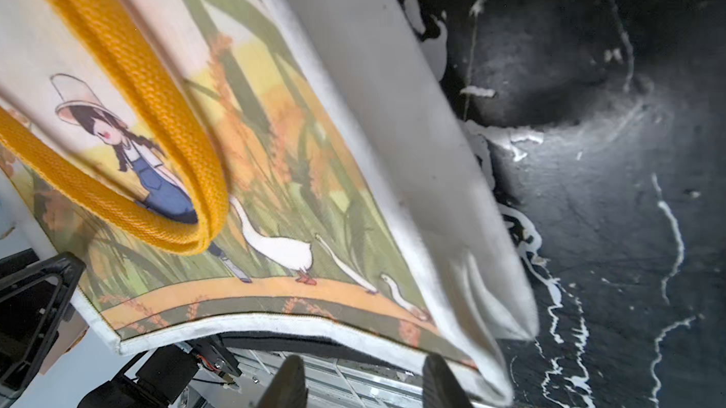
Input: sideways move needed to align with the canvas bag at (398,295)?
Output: It comes to 1.3 cm right.
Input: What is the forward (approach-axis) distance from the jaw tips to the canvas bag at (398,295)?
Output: It's 4.4 cm.
